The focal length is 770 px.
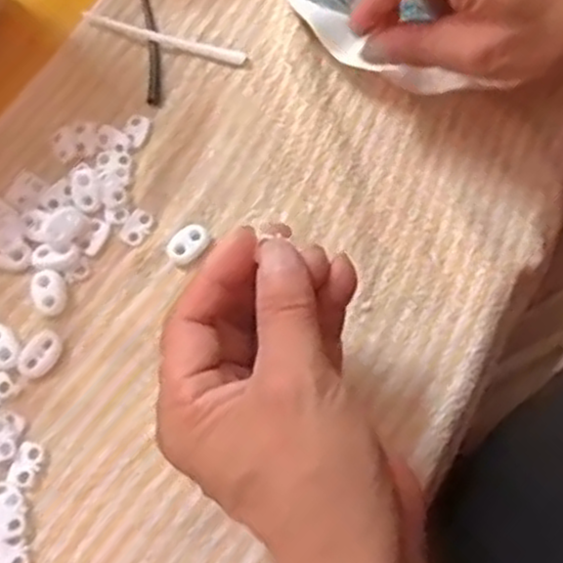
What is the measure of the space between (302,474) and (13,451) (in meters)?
0.164

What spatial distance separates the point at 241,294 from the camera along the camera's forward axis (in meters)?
0.303

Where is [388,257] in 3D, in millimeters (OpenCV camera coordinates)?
(54, -13, 388)

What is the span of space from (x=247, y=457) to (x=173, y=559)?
111mm

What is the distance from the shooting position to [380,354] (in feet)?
1.236

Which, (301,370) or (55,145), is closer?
(301,370)

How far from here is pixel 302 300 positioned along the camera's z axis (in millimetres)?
292

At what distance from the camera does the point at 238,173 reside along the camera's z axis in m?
0.404

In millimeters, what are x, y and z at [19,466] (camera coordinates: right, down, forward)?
(-114, 78, 365)

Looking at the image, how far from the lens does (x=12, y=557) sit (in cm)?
35.5

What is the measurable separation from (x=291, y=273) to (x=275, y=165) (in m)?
0.121

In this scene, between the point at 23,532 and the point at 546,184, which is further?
the point at 546,184

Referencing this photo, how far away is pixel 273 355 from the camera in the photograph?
0.917 feet

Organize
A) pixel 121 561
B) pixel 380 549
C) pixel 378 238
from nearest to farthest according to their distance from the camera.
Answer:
1. pixel 380 549
2. pixel 121 561
3. pixel 378 238

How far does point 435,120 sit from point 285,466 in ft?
0.729

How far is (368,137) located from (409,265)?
2.92 inches

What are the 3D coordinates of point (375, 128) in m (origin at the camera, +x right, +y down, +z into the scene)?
(0.051, -0.083, 0.408)

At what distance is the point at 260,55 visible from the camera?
42.1cm

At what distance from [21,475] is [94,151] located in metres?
0.156

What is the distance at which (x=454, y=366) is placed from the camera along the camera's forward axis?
0.373 meters

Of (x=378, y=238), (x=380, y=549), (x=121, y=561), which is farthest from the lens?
(x=378, y=238)

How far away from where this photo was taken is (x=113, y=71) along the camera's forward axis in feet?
1.383
